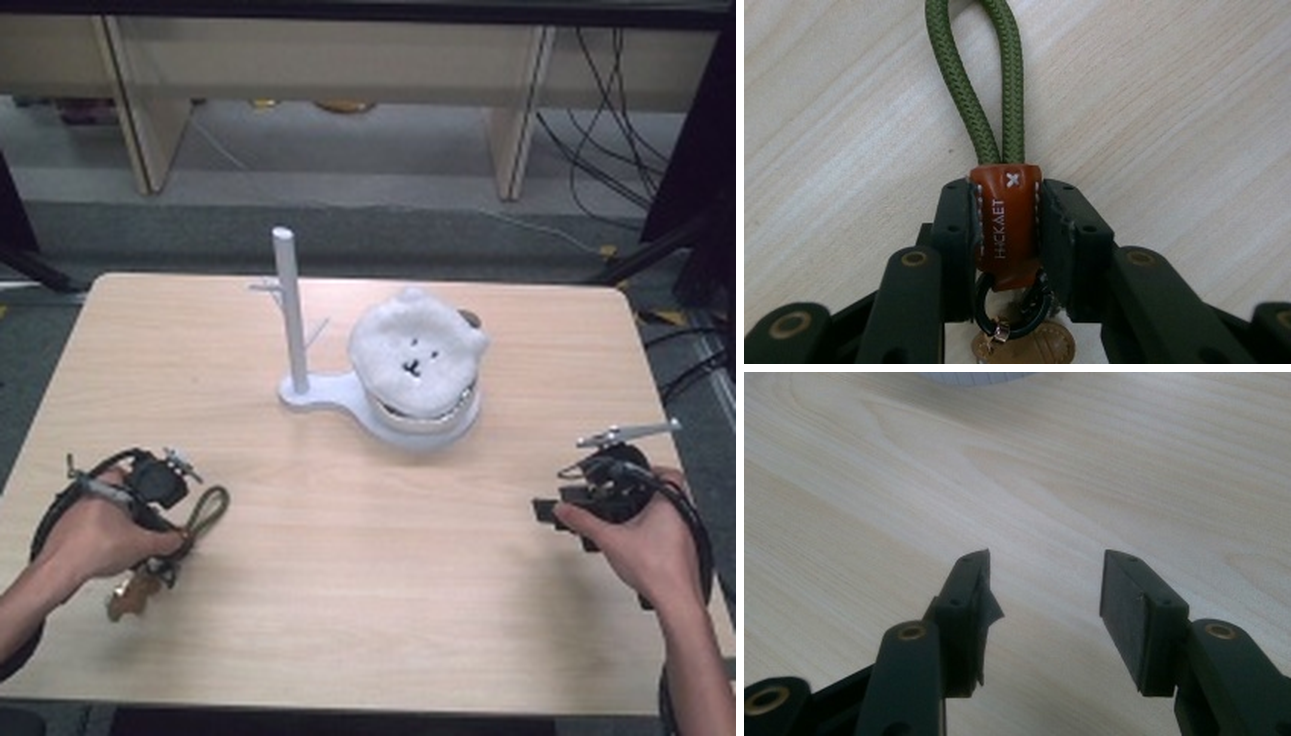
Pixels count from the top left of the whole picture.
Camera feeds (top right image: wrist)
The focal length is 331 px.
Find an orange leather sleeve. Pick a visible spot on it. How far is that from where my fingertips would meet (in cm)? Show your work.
Where the fingertips would meet: pixel (1009, 203), depth ≈ 11.4 cm
Orange leather sleeve: pixel (1005, 220), depth ≈ 9.0 cm
Forward = object depth - fingertip depth = 9.0 - 11.4 = -2.4 cm
Right of the fingertips ≈ -0.3 cm
Down from the fingertips ≈ 0.3 cm
Total distance = √(forward² + right² + down²) = √((-2.4)² + (-0.3)² + 0.3²) = 2.4 cm
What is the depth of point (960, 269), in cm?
7.4
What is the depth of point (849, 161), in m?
0.121
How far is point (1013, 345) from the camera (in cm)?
9.3
